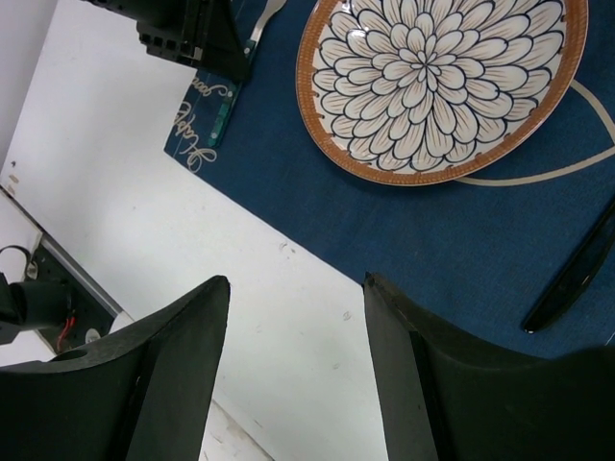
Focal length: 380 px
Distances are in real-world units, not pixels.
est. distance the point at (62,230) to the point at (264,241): 34.6 centimetres
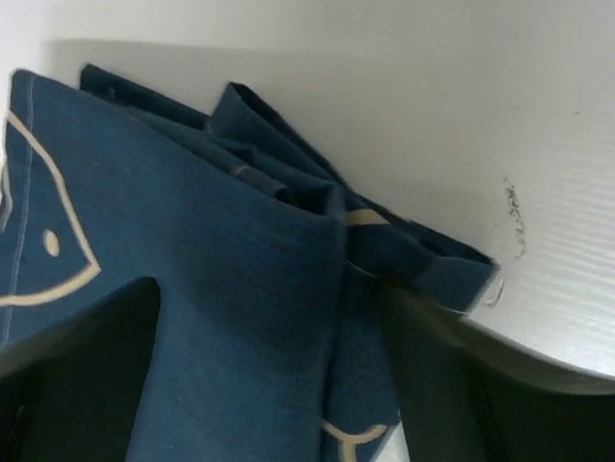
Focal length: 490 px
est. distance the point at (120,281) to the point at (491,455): 15.3 centimetres
